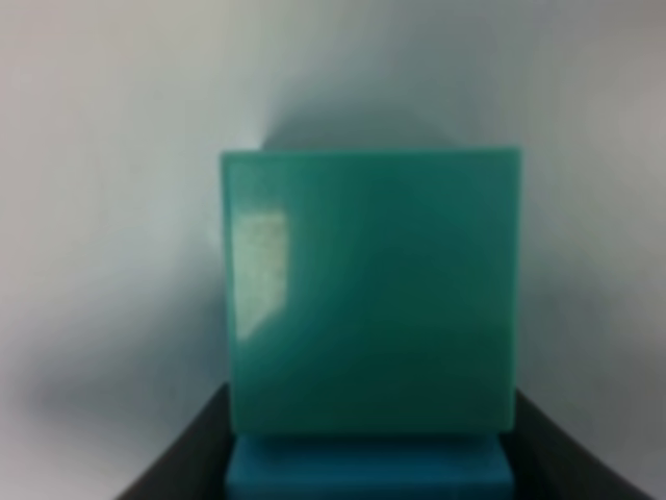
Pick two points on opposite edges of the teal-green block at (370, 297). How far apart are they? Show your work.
True size ≈ 4.1 cm
Edge pixels: (370, 152), (370, 432)
Size in the image = 432 - 152 = 280 px
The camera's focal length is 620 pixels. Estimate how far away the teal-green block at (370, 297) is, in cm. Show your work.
Distance = focal length * true size / size in the image = 620 * 4.1 / 280 = 9.1 cm
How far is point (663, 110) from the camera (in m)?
0.117
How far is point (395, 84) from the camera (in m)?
0.120
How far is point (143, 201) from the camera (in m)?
0.129
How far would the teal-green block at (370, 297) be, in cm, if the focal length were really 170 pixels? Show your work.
Distance = focal length * true size / size in the image = 170 * 4.1 / 280 = 2.5 cm
